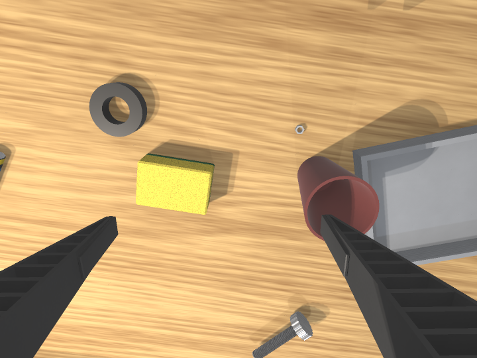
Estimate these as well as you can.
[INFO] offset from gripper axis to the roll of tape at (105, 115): Left 145 millimetres, up 31 millimetres
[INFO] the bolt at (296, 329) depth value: 439 millimetres
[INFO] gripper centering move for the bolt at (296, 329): Right 95 millimetres, down 271 millimetres
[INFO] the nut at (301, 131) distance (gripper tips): 240 millimetres
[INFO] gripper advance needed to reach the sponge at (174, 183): 196 millimetres
